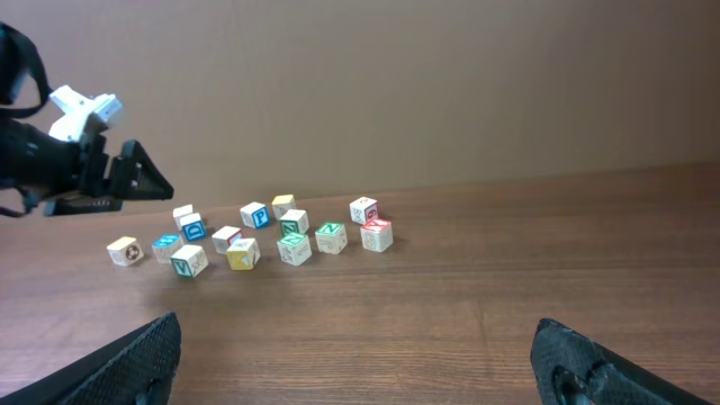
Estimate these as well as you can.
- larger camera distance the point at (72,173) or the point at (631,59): The point at (631,59)
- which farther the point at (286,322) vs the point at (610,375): The point at (286,322)
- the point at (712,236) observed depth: 40 centimetres
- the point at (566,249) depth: 42 centimetres
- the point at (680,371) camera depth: 27 centimetres
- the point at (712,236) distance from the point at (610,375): 48 centimetres
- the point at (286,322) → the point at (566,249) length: 32 centimetres
